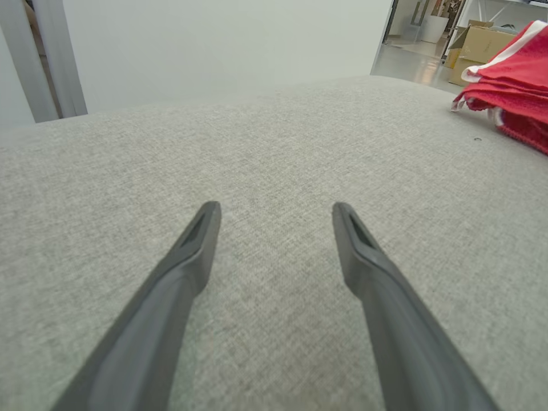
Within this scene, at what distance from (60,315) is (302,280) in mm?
80

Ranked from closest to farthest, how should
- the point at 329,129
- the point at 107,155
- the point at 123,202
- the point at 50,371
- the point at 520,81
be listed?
the point at 50,371, the point at 123,202, the point at 107,155, the point at 329,129, the point at 520,81

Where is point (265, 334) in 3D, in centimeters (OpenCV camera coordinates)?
(-0.3, 4.1, 8.8)

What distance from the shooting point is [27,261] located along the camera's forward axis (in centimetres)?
9.5

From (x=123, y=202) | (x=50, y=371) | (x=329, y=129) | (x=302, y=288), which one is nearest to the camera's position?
(x=50, y=371)

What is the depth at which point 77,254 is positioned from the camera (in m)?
0.101

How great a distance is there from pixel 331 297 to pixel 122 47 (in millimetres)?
525

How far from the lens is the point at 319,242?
0.403ft

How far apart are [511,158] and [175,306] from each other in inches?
11.73

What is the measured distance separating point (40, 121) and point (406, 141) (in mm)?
519

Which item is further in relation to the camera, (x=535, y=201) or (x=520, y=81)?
(x=520, y=81)

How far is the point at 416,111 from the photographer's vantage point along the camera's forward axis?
1.036 ft

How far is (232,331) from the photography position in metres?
0.088

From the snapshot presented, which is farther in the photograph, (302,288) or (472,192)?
(472,192)

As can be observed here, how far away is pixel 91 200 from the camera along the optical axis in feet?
0.408

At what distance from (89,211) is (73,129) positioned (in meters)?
0.105

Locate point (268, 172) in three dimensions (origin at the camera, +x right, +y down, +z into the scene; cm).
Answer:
(-0.3, -2.0, 16.1)

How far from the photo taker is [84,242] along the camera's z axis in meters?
0.105

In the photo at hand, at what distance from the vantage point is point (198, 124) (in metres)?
0.207

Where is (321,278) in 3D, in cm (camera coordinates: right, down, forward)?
(1.8, 2.8, 10.8)

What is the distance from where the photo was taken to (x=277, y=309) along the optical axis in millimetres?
96

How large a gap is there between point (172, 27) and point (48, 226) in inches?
19.65
